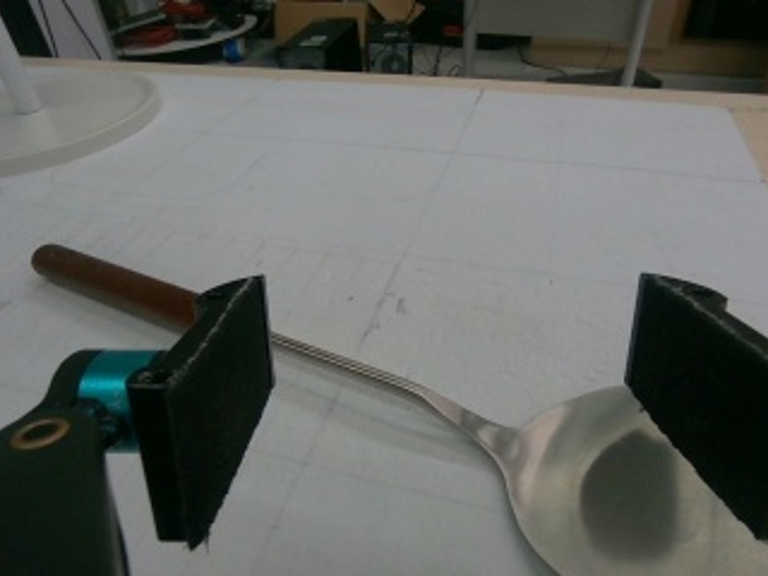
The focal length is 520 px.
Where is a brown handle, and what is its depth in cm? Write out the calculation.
Pixel: (147, 296)
Opposite edges: (108, 303), (120, 267)
Apparent span = √((120 − 108)² + (303 − 267)²) = 38 px
True span ≈ 1.8 cm
Distance = focal length × true span ÷ apparent span = 520 × 1.8 ÷ 38 = 24.6 cm
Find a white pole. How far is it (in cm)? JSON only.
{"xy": [6, 56], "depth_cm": 41.0}
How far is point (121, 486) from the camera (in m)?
0.179
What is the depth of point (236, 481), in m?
0.179
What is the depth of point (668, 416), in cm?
9.3
